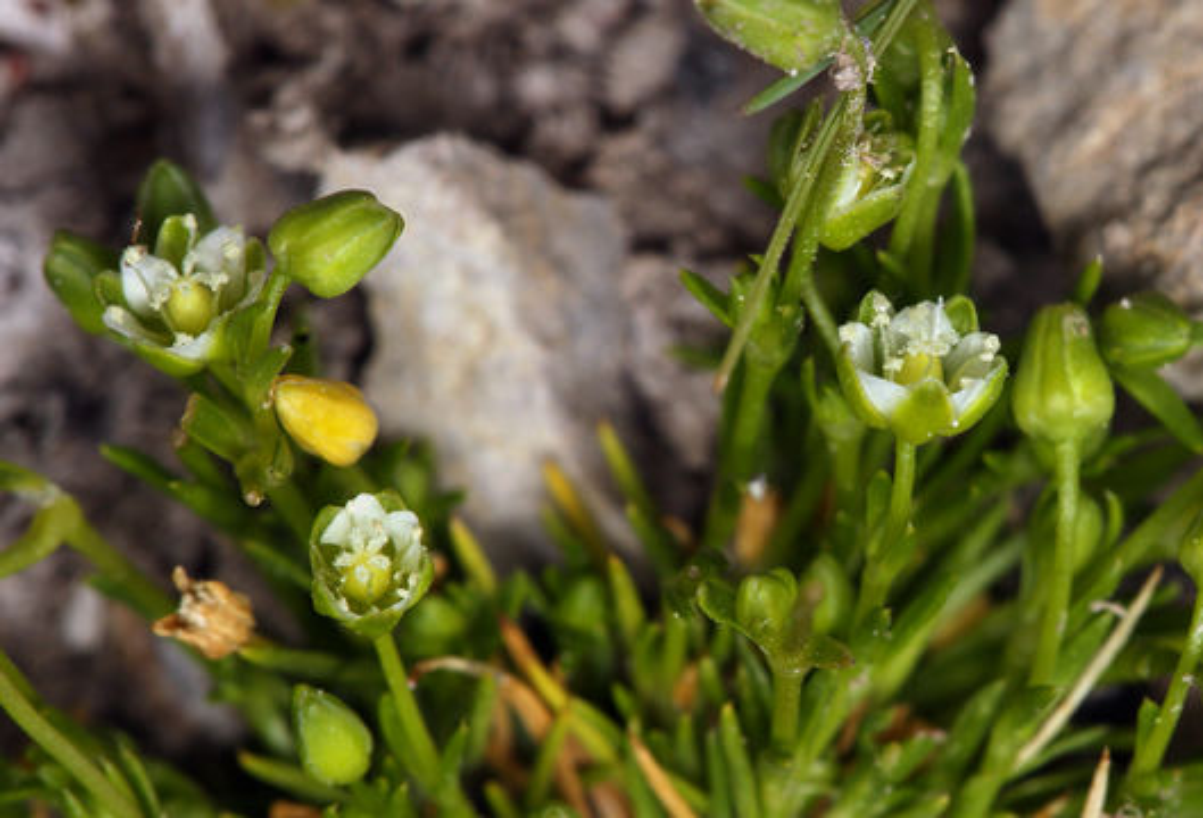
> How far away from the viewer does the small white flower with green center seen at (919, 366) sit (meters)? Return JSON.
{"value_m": 0.059}
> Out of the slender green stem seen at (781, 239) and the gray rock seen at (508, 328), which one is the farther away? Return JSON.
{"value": "gray rock"}
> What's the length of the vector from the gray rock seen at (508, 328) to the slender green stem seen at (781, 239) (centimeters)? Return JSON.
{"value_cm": 2.2}
